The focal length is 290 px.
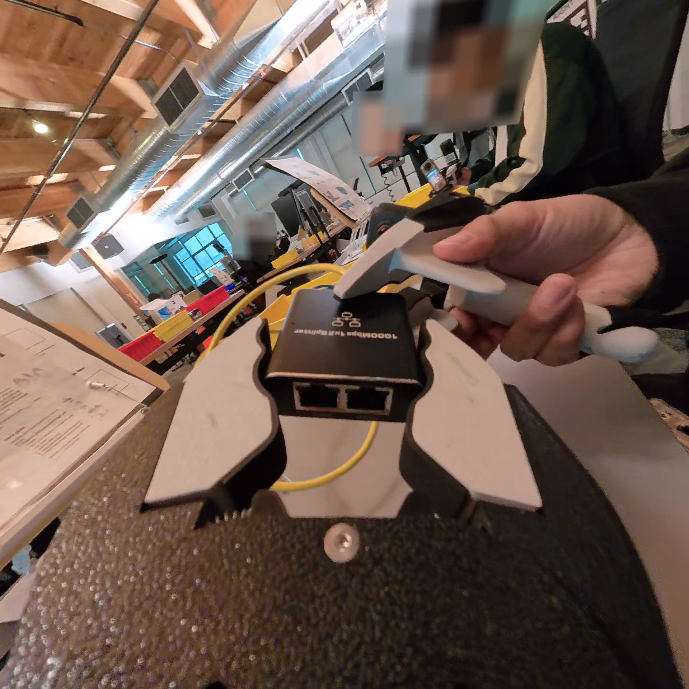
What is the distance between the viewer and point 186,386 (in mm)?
86

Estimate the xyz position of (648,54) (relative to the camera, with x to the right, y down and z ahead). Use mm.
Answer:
(720, -685, 684)

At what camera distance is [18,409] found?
0.365 meters

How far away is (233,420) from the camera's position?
2.99 inches

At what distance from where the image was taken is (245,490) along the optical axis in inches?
2.61

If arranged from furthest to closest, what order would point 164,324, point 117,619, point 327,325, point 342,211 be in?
point 164,324 → point 342,211 → point 327,325 → point 117,619

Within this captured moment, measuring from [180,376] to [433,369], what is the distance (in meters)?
4.881

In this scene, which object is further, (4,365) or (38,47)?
(38,47)

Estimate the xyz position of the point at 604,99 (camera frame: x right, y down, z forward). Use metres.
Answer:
(0.621, -0.585, 0.689)

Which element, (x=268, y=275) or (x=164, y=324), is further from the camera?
(x=268, y=275)

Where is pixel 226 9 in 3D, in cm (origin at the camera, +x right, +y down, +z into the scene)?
(-130.1, -370.4, 320.0)

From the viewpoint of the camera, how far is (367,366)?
0.095 meters

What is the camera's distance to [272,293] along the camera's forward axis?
2.385 meters

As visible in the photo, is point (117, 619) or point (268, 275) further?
point (268, 275)

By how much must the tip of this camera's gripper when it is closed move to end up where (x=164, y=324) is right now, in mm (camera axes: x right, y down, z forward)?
(-1161, -118, 1726)

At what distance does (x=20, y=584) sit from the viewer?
1.308ft

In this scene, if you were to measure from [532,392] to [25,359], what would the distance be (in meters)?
0.631

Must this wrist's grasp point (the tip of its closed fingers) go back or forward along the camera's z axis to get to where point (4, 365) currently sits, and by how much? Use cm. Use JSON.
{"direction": "forward", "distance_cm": 24.6}

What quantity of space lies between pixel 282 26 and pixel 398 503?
4.178 meters

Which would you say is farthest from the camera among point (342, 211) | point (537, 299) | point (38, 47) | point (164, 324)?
point (38, 47)

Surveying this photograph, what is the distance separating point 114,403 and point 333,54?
6107 millimetres

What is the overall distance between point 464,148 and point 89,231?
595.2cm

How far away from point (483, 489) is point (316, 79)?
256.28 inches

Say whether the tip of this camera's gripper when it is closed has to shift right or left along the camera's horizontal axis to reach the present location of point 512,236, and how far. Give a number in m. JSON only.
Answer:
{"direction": "right", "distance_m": 0.084}

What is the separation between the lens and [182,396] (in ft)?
0.272

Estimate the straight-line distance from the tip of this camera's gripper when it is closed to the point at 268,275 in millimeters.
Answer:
3519

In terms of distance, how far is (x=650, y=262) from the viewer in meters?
0.151
